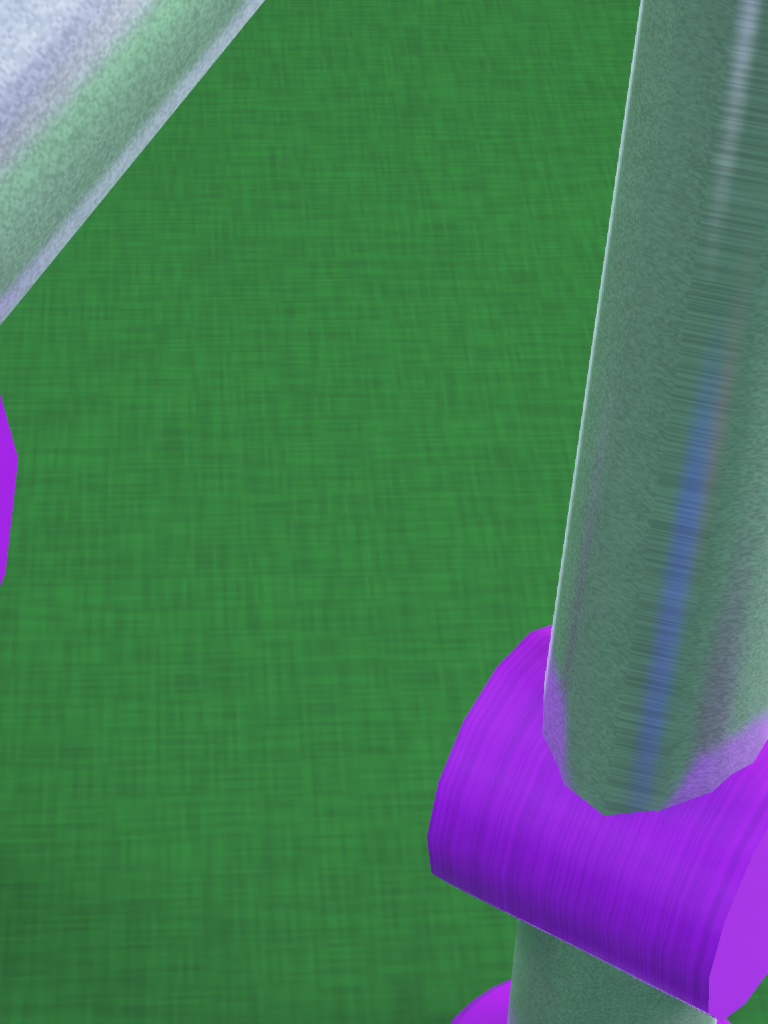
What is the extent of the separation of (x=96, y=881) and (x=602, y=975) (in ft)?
0.915

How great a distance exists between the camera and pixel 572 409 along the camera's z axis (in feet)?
4.311

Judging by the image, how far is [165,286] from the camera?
1.388 meters

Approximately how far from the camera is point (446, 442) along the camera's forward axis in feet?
4.227

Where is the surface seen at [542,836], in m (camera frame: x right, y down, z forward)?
(0.050, 0.101, 0.810)

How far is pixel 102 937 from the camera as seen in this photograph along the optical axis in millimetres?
1026

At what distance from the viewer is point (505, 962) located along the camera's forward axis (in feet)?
3.357

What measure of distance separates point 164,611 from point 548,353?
0.283 m

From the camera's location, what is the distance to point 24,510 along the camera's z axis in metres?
1.234

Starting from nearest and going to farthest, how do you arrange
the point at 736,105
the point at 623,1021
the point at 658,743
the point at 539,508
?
the point at 736,105
the point at 658,743
the point at 623,1021
the point at 539,508

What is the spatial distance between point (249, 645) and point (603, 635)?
1.362ft

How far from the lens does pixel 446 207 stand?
146.0cm

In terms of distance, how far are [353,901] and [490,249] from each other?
0.492m

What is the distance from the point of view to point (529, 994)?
0.872m

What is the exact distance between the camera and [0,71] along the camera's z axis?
402 mm

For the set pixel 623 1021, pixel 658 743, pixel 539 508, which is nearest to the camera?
pixel 658 743

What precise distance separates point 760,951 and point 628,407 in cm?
21.1

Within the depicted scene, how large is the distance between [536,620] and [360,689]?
9.4cm

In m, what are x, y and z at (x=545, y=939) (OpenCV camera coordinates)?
(0.053, 0.140, 0.850)

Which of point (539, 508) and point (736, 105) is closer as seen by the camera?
point (736, 105)

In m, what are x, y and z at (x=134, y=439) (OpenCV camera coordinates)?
(-0.123, -0.036, 1.281)
